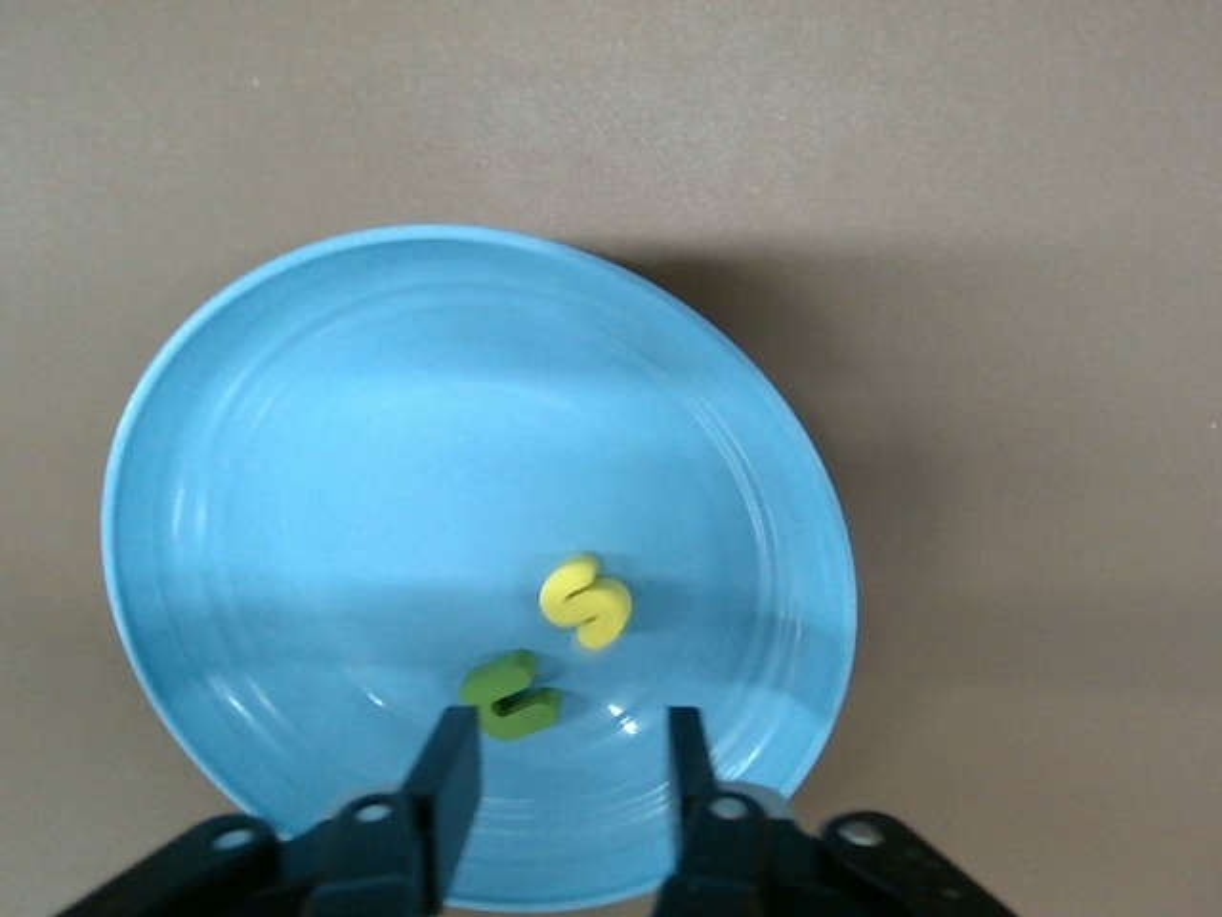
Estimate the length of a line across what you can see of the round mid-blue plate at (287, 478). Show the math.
Real size ≈ 19.3 cm
Edges: (124, 411), (837, 714)
Size in pixels = √((837 − 124)² + (714 − 411)²) = 775 px
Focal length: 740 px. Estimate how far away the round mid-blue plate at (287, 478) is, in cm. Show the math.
Depth = focal length × real size ÷ size in pixels = 740 × 19.3 ÷ 775 = 18.4 cm
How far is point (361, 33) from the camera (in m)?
0.172
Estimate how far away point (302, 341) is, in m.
0.185
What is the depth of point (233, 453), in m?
0.197
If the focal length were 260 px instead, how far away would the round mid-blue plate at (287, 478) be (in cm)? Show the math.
Depth = focal length × real size ÷ size in pixels = 260 × 19.3 ÷ 775 = 6.5 cm
